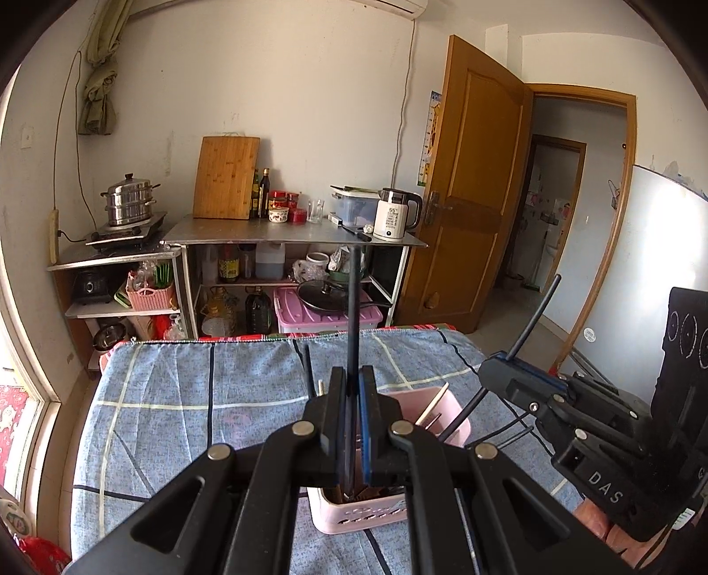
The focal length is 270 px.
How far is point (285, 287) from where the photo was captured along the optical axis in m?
1.461

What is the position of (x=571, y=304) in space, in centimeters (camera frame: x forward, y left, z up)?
(206.3, -222.4, -0.9)

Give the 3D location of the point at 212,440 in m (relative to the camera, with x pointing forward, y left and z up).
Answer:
(0.293, 0.182, -0.179)

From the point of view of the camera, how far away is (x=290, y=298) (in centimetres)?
140.8

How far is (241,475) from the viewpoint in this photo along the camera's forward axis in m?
0.063

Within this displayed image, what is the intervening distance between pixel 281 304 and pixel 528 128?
1923 mm

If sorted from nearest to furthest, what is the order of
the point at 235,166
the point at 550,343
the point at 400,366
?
the point at 400,366, the point at 235,166, the point at 550,343

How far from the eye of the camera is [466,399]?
1.408ft

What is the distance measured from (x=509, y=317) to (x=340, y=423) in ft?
9.192

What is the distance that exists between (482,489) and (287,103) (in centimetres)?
156.4

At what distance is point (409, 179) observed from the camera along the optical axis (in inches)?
61.66

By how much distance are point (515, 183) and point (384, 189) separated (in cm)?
100.7

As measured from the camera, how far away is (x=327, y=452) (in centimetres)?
7.2

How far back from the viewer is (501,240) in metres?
1.620

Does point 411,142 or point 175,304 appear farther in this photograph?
point 411,142

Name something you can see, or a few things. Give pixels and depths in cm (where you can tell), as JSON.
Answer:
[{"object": "chopstick", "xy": [352, 310]}, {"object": "cutting board", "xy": [226, 184], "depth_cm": 116.8}, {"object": "white kettle", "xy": [393, 215], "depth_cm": 115.9}, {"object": "metal shelf", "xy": [287, 235], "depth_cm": 111.0}, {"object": "basket lean pale wooden chopsticks", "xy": [432, 405]}, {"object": "blue checked cloth", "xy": [177, 398], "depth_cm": 33.6}]

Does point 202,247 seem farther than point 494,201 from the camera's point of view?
No

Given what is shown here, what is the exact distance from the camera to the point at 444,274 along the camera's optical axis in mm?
1580
